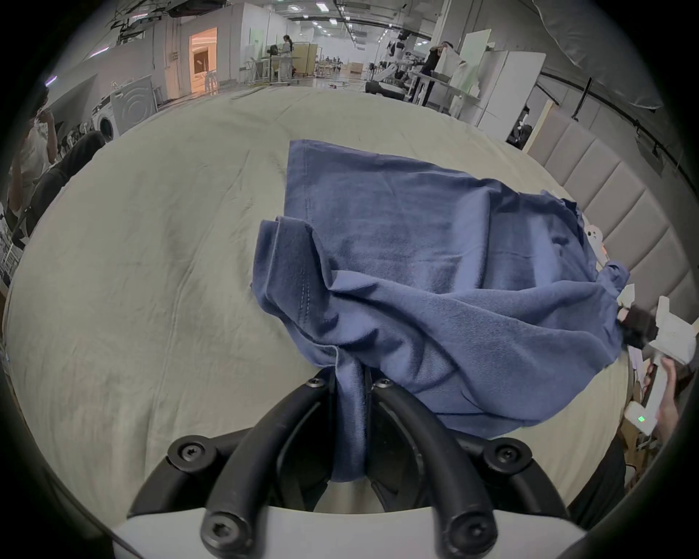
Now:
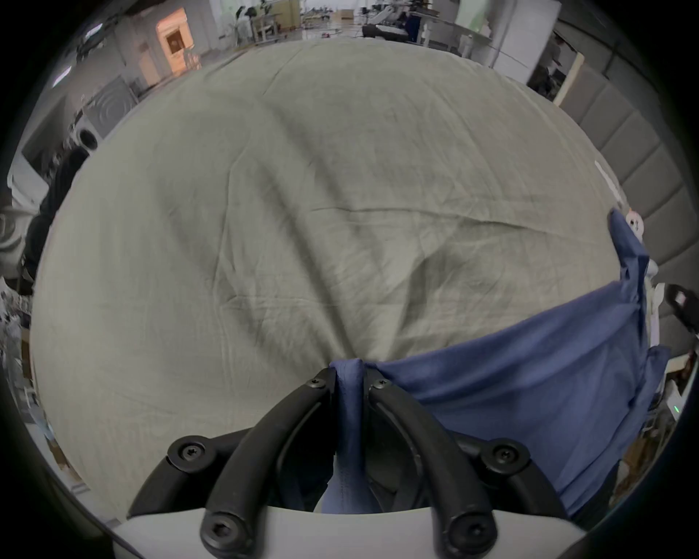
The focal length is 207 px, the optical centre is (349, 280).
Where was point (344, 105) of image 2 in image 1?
[328, 131]
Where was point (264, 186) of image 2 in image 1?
[271, 158]
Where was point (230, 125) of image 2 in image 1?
[252, 131]
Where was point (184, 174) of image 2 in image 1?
[217, 150]
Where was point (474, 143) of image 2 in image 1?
[414, 156]
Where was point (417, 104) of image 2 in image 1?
[378, 135]
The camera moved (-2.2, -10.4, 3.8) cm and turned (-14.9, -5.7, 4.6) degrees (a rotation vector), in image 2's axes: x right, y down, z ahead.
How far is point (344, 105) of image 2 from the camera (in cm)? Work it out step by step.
In image 1: (328, 131)
Lens distortion: too large to triangulate
Depth ≈ 14.7 cm
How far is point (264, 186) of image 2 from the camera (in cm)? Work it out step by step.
In image 1: (271, 158)
Lens distortion: too large to triangulate
Depth ≈ 11.3 cm
